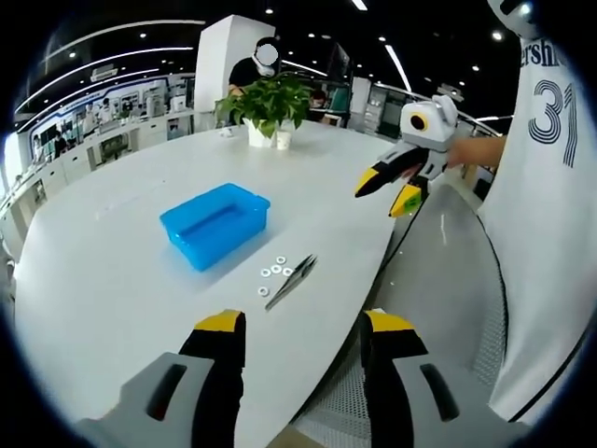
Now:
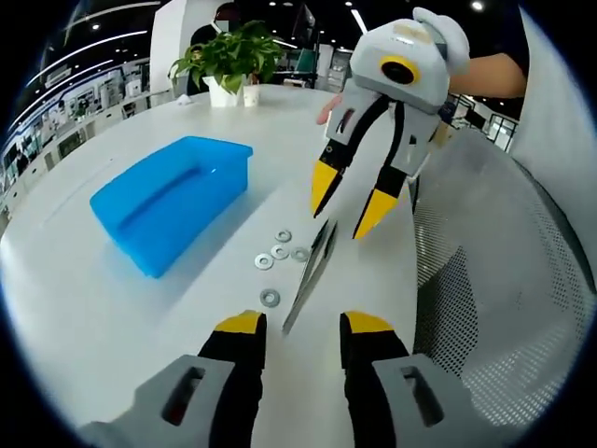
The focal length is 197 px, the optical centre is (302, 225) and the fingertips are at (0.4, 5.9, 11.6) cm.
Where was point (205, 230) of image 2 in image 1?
[236, 249]
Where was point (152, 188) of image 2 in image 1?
[201, 215]
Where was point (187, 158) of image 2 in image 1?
[227, 199]
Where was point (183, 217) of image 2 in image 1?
[223, 241]
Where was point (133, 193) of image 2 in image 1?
[188, 217]
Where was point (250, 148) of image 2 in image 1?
[269, 202]
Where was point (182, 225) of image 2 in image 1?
[221, 245]
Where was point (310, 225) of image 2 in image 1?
[299, 255]
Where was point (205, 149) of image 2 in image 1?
[240, 196]
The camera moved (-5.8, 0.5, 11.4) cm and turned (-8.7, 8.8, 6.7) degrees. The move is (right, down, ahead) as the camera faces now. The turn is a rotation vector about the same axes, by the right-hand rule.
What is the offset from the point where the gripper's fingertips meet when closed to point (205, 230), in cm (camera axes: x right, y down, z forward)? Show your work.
Match in image 1: (236, 249)
Lens distortion: small
Corrected for the turn = (236, 249) rotated by (8.7, -8.8, -6.7) degrees = (203, 229)
Shift in x = 203 - 205 = -2 px, too small to triangulate
Depth by eye ≈ 17.7 cm
Right of the camera ≈ -9.4 cm
Down from the camera ≈ 0.4 cm
From the fingertips = (right, down, depth) - fingertips = (-9.4, 0.4, 17.7) - (0.4, 5.9, 11.6) = (-9.8, -5.5, 6.1) cm
If I closed now, would that point be between the fingertips? no
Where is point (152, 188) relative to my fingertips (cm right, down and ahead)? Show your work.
Match in image 1: (201, 215)
Lens distortion: too large to triangulate
Depth by eye ≈ 19.4 cm
Right of the camera ≈ -19.0 cm
Down from the camera ≈ -4.8 cm
From the fingertips = (right, down, depth) - fingertips = (-19.0, -4.8, 19.4) - (0.4, 5.9, 11.6) = (-19.4, -10.7, 7.8) cm
If I closed now, would that point be between the fingertips? no
